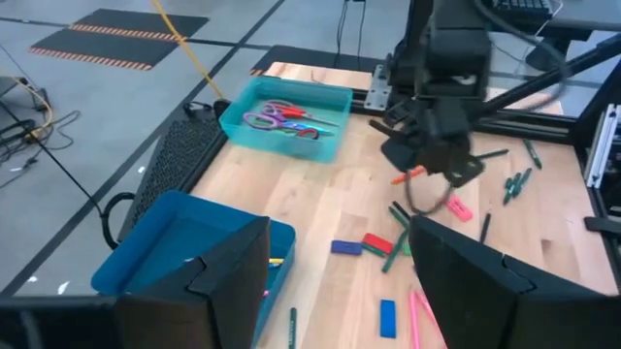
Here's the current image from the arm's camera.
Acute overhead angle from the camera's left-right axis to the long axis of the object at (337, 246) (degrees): 5
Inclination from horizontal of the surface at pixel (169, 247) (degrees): 1
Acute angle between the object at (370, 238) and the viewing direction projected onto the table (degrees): 55
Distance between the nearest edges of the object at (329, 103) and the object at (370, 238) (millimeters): 181
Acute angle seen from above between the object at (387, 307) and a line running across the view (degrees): 83
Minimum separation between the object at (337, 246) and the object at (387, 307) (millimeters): 80
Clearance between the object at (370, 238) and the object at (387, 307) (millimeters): 78
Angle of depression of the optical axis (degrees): 49
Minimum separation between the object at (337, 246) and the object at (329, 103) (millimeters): 183
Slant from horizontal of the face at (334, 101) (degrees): 72
